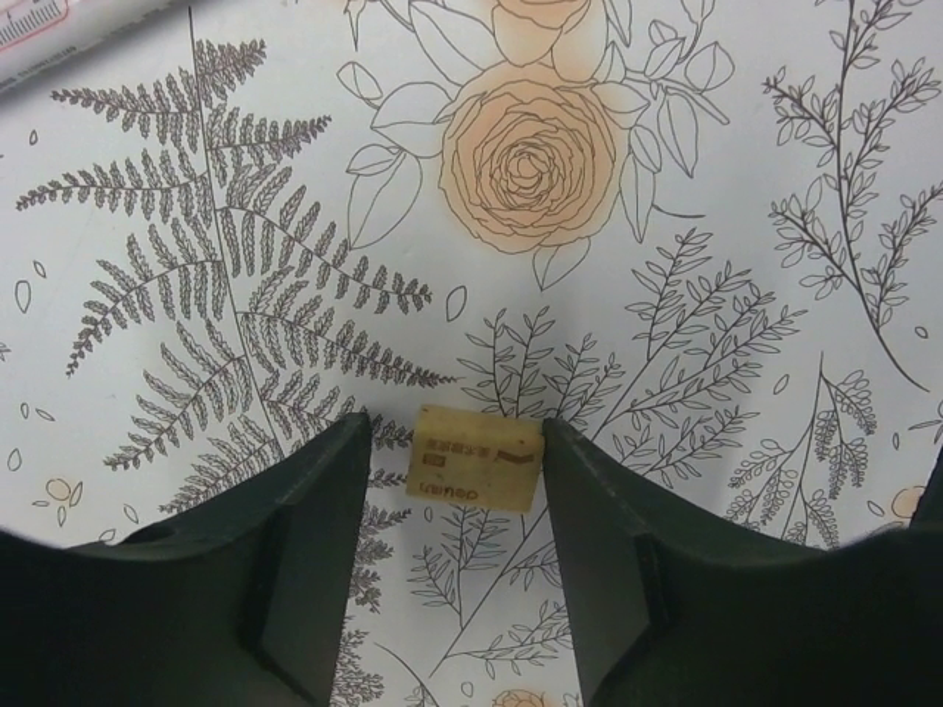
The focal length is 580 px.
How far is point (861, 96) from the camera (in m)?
0.12
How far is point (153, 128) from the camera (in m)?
0.13
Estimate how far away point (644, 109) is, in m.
0.12
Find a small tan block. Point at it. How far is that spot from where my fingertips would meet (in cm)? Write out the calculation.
Where the fingertips would meet: pixel (454, 428), depth ~ 14.9 cm
Small tan block: pixel (475, 458), depth ~ 14.1 cm
Ahead = object depth - fingertip depth = 14.1 - 14.9 = -0.8 cm
Right of the fingertips ~ 0.5 cm
Down from the fingertips ~ 0.6 cm
Distance = sqrt(ahead**2 + right**2 + down**2) = sqrt((-0.8)**2 + 0.5**2 + 0.6**2) = 1.1 cm
